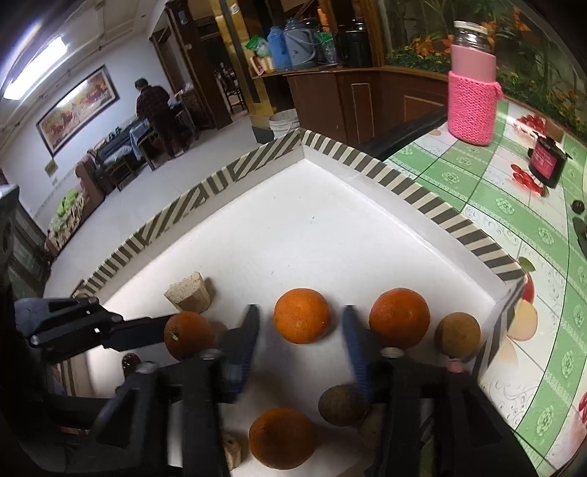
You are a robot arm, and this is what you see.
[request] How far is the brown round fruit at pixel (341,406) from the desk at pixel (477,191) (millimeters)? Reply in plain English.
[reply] In the real scene, the brown round fruit at pixel (341,406) and the desk at pixel (477,191) are separated by 230 mm, point to point.
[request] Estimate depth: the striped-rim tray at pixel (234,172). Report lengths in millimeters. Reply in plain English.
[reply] The z-distance from the camera to the striped-rim tray at pixel (234,172) is 186 mm.
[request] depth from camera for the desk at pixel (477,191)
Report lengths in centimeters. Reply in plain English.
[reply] From where the picture was taken, the desk at pixel (477,191) is about 17.4 cm away.
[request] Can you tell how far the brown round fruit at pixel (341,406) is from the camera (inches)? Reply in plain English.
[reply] The depth of the brown round fruit at pixel (341,406) is 3.3 in.
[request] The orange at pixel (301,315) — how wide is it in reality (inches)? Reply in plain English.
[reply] A gripper closing on the orange at pixel (301,315) needs an opening of about 1.3 in.
